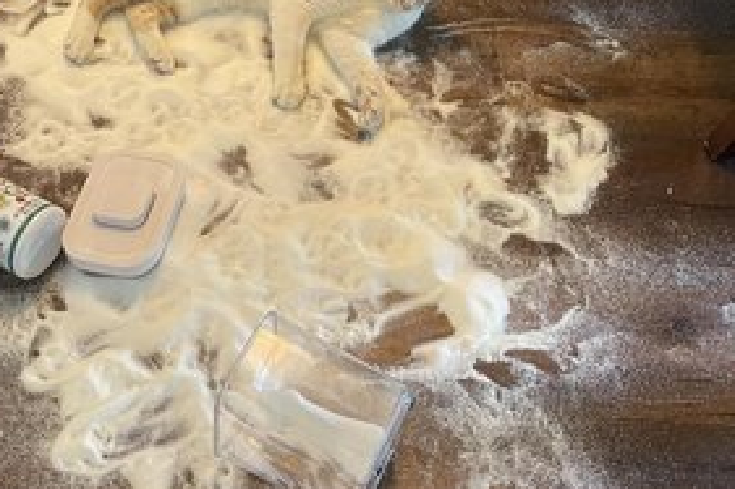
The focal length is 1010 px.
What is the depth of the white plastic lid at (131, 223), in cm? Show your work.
Opposite edges: (146, 155), (100, 276)
Physical span ≈ 16.9 cm
Apparent span = √((146 − 100)² + (276 − 155)²) = 129 px
Depth = focal length × physical span ÷ apparent span = 1010 × 16.9 ÷ 129 = 132.3 cm
